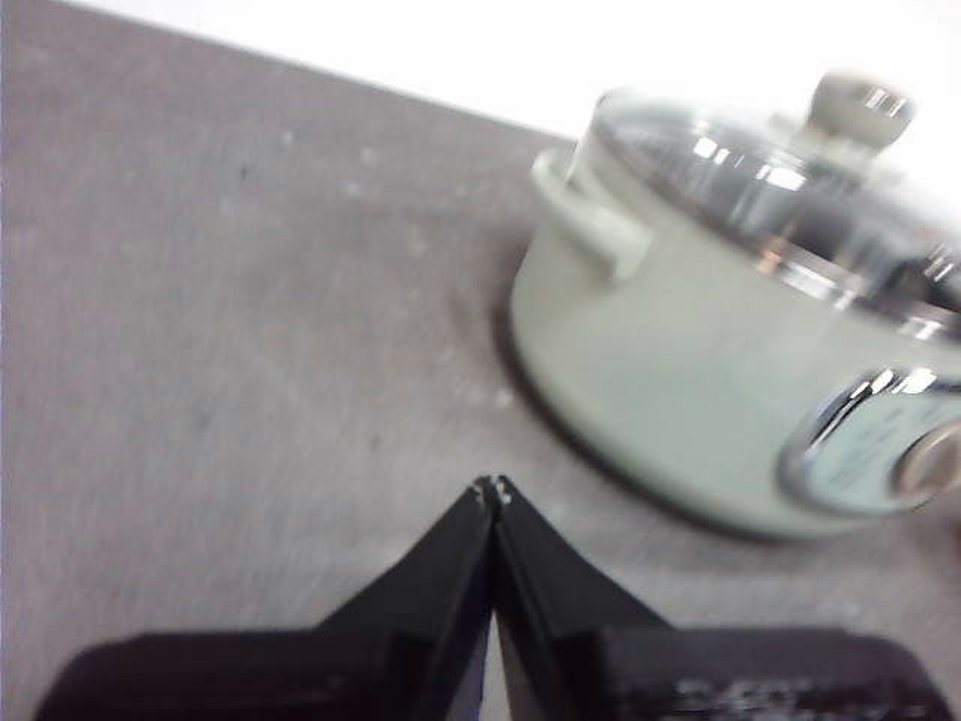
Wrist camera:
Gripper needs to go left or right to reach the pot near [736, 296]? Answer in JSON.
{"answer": "right"}

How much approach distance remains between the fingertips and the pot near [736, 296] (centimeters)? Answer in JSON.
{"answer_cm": 14.9}

